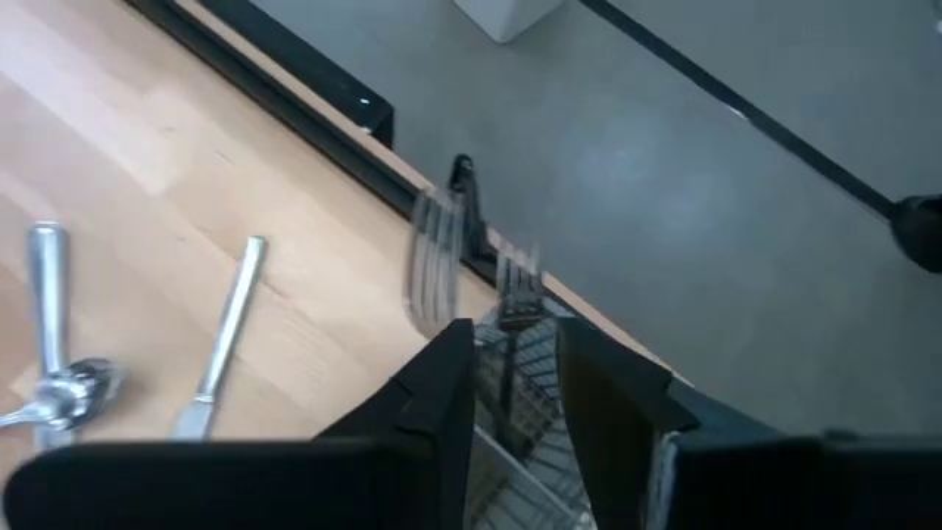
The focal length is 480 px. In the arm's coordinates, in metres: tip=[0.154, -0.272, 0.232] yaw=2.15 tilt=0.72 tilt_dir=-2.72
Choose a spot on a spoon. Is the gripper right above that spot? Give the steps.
Spoon: pixel (77, 390)
Where the gripper would land: (437, 407)
Error right in the image ≈ -0.210 m
Error up in the image ≈ 0.004 m
Image right, in the arm's axes = (cos(yaw), sin(yaw)) = (cos(2.15), sin(2.15)) = (-0.547, 0.837)
Image up, in the arm's axes = (-sin(yaw), cos(yaw)) = (-0.837, -0.547)
Move = error right · image right + error up · image up = -0.210 · (-0.547, 0.837) + 0.004 · (-0.837, -0.547) = (0.112, -0.178) m
Goal = tip + move = (0.154, -0.272) + (0.112, -0.178) = (0.266, -0.450) m
Length of the move = √(0.112² + (-0.178)²) = 0.210 m
Lined up (within 0.02 m)? 0.210 ≥ 0.02, so no
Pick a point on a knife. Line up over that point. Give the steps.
Knife: pixel (195, 420)
Where the gripper would land: (437, 407)
Error right in the image ≈ -0.154 m
Error up in the image ≈ -0.011 m
Image right, in the arm's axes = (cos(yaw), sin(yaw)) = (cos(2.15), sin(2.15)) = (-0.547, 0.837)
Image up, in the arm's axes = (-sin(yaw), cos(yaw)) = (-0.837, -0.547)
Move = error right · image right + error up · image up = -0.154 · (-0.547, 0.837) + (-0.011) · (-0.837, -0.547) = (0.093, -0.123) m
Goal = tip + move = (0.154, -0.272) + (0.093, -0.123) = (0.247, -0.395) m
Length of the move = √(0.093² + (-0.123)²) = 0.154 m
Lined up already (within 0.02 m)? 0.154 ≥ 0.02, so no
